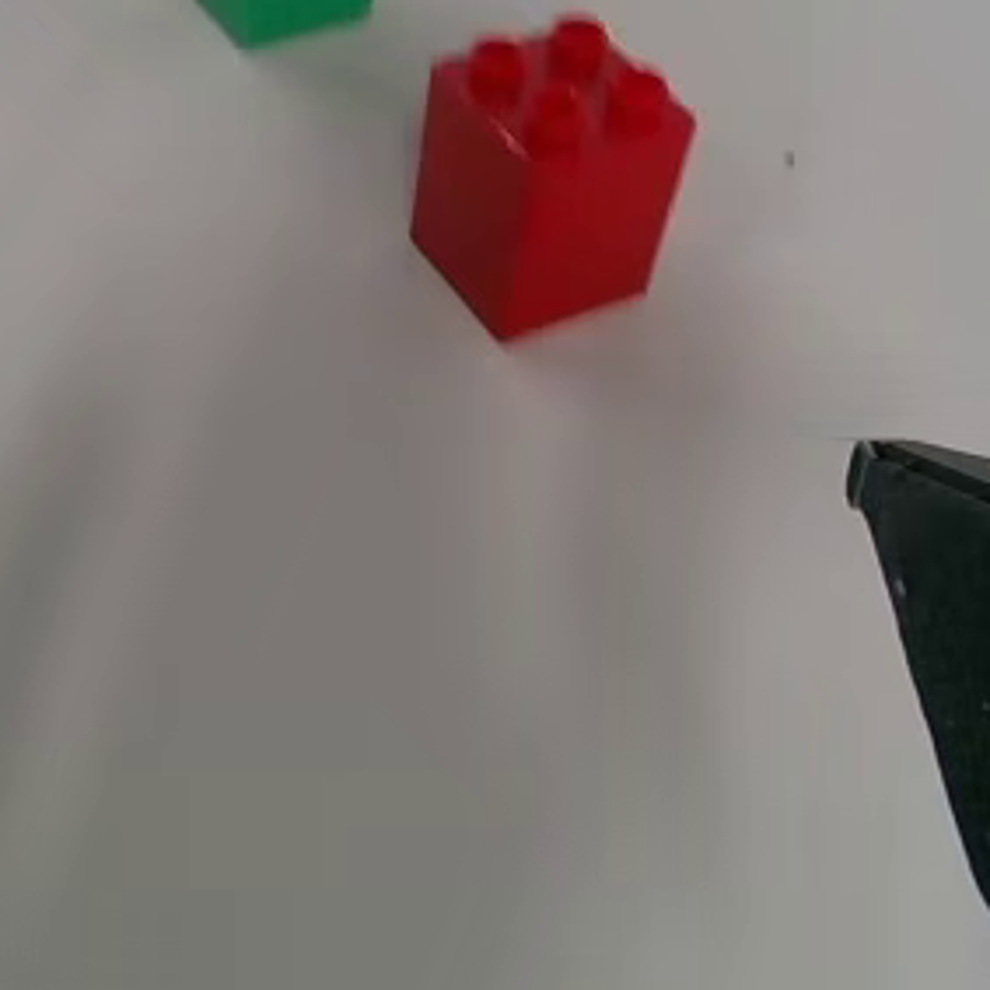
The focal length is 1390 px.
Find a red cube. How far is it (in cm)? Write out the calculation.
Location: (550, 159)
Endpoints: (533, 331), (573, 19)
Apparent size = sqrt((573 - 533)**2 + (331 - 19)**2) = 315 px
Real size ~ 5.2 cm
Depth = focal length * real size / apparent size = 1390 * 5.2 / 315 = 22.9 cm
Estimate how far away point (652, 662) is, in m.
0.19
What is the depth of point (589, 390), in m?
0.23
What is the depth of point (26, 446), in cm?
20.9
